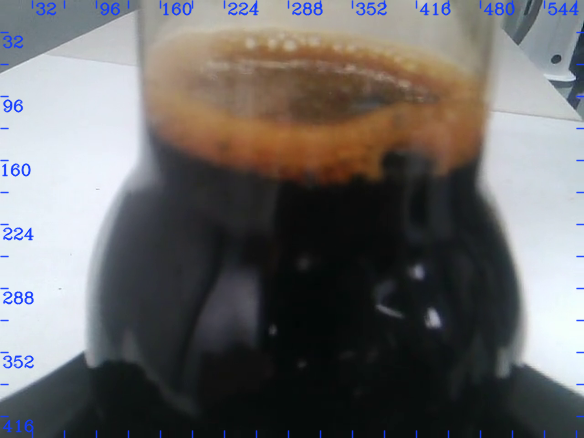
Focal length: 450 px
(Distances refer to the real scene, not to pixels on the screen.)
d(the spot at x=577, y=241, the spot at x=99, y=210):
35.9 cm
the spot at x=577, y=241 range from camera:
33.6 cm
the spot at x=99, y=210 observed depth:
34.7 cm
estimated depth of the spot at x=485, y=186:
40.0 cm
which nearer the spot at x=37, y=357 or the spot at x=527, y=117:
the spot at x=37, y=357
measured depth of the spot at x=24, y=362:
23.2 cm
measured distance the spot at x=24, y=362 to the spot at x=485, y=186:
36.4 cm
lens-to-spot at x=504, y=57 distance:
71.8 cm
